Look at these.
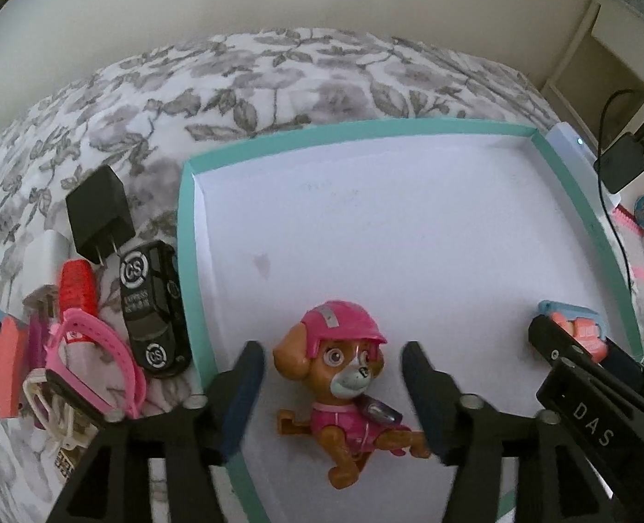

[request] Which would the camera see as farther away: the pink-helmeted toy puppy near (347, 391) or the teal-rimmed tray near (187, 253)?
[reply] The teal-rimmed tray.
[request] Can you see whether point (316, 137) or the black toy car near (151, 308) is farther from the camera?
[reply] Point (316, 137).
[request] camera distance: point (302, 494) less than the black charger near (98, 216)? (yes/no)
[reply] Yes.
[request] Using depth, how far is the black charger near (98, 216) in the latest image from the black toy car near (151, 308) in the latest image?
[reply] 7.6 cm.
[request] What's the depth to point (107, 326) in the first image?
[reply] 11.6 cm.
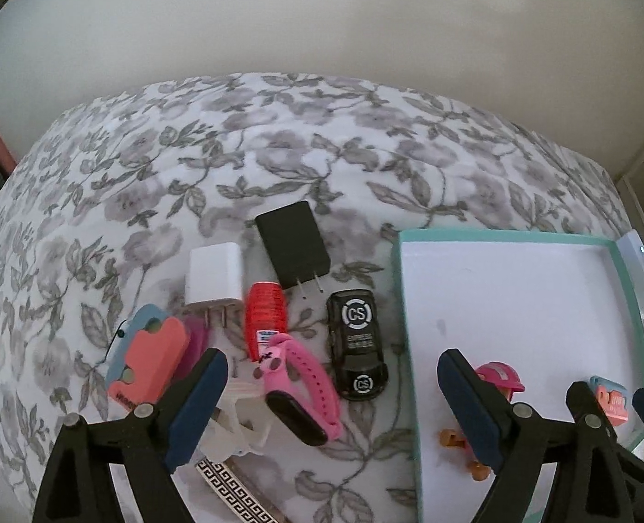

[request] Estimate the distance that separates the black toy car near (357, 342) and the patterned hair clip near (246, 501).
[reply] 12.2 cm.
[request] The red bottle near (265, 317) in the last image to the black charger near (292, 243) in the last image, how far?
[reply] 5.2 cm.
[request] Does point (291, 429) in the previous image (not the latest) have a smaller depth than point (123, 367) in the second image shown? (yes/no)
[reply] Yes.
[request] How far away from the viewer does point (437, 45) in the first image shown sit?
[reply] 29.7 cm.
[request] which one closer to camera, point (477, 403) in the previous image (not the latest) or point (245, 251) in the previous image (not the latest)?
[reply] Point (477, 403) in the previous image (not the latest).
